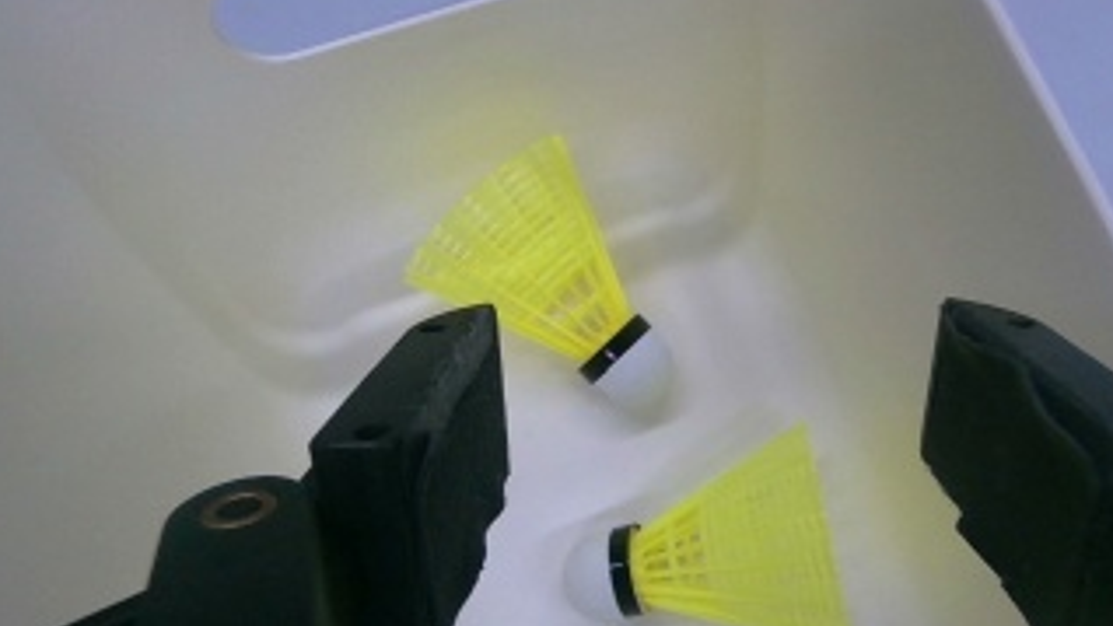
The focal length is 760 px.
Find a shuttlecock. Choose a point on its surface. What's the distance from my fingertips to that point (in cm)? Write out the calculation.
Where the fingertips would meet: pixel (698, 356), depth ≈ 10.8 cm
Shuttlecock: pixel (729, 561), depth ≈ 20.9 cm
Forward = object depth − fingertip depth = 20.9 − 10.8 = 10.1 cm
Right of the fingertips ≈ 1.3 cm
Down from the fingertips ≈ 5.2 cm
Total distance = √(forward² + right² + down²) = √(10.1² + 1.3² + 5.2²) = 11.4 cm
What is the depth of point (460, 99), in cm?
21.6
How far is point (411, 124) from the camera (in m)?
0.217
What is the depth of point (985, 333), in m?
0.098
